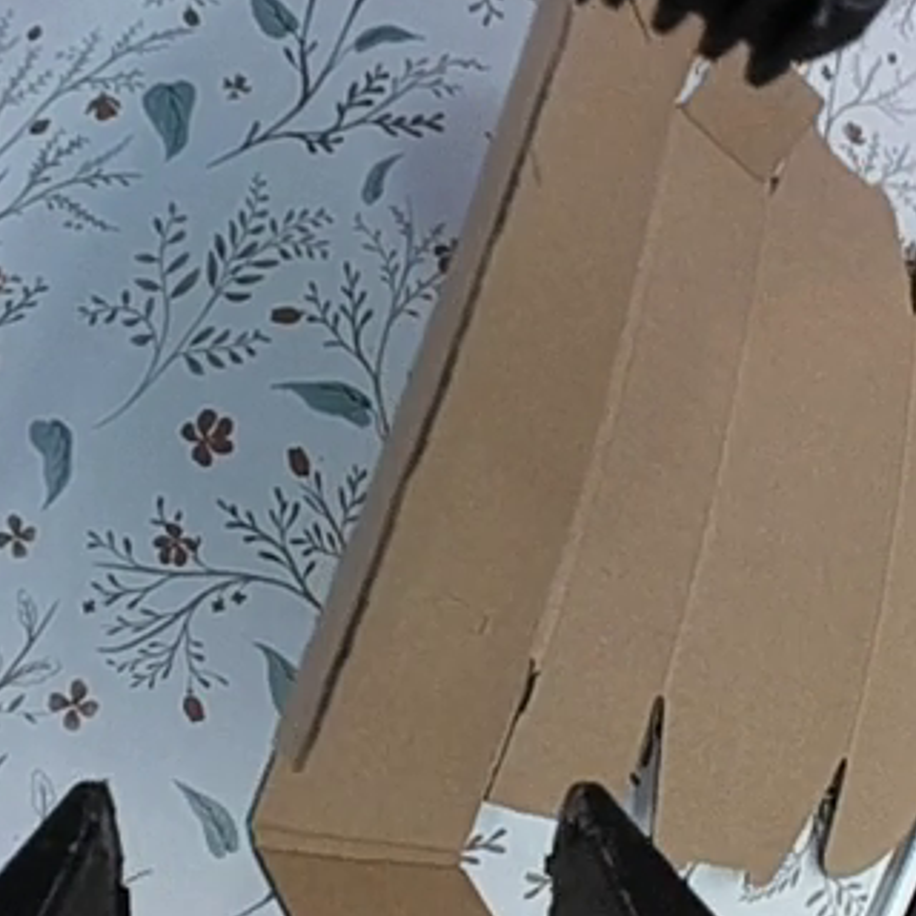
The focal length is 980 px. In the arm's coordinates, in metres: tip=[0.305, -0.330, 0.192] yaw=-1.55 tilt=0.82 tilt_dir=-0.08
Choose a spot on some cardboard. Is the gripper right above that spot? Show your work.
Cardboard: at (676, 485)
Where the gripper would land: (292, 782)
Offset right in the image ≈ 0.120 m
Offset up in the image ≈ 0.077 m
Image right, in the arm's axes = (cos(yaw), sin(yaw)) = (cos(-1.55), sin(-1.55)) = (0.021, -1.000)
Image up, in the arm's axes = (-sin(yaw), cos(yaw)) = (1.000, 0.021)
Move = offset right · image right + offset up · image up = 0.120 · (0.021, -1.000) + 0.077 · (1.000, 0.021) = (0.080, -0.118) m
Goal = tip + move = (0.305, -0.330) + (0.080, -0.118) = (0.385, -0.448) m
Length of the move = √(0.080² + (-0.118)²) = 0.143 m
Lined up (within 0.02 m)? 0.143 ≥ 0.02, so no
